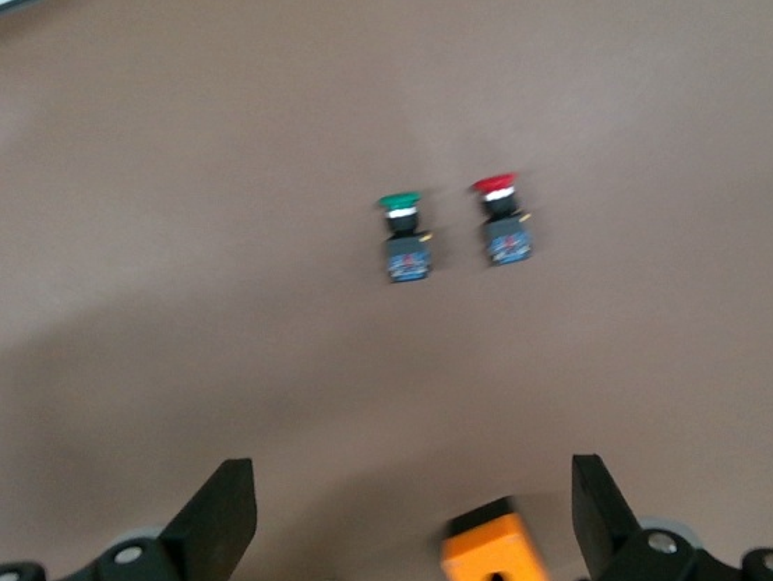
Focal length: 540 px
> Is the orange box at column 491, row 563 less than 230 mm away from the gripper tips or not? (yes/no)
No.
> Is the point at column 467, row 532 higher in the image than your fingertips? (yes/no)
No.
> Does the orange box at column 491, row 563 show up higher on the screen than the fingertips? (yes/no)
No.
